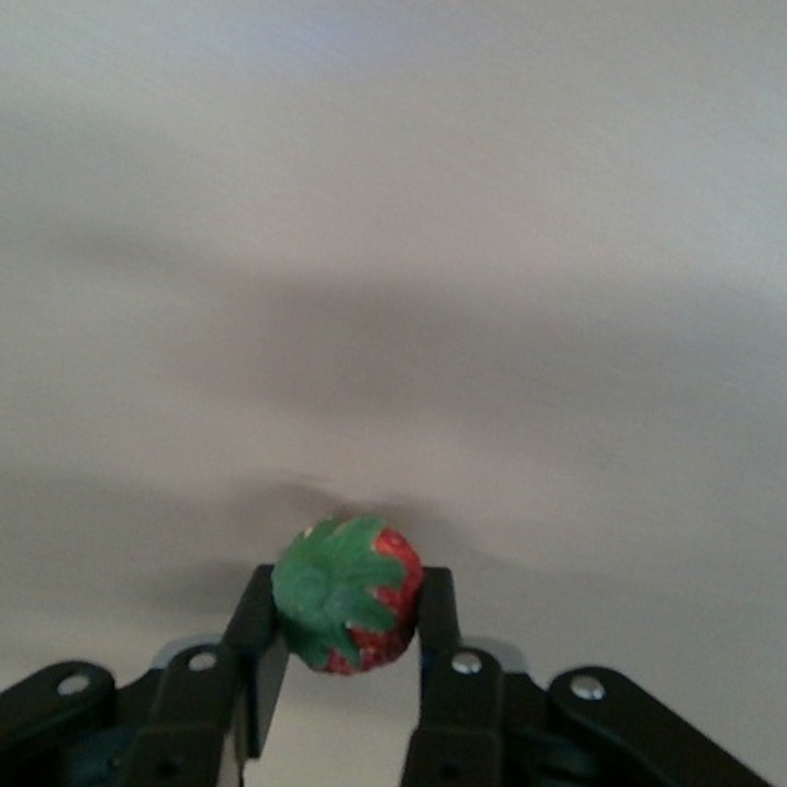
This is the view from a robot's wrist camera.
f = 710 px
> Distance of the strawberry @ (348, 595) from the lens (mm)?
129 mm
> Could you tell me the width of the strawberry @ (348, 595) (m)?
0.029 m
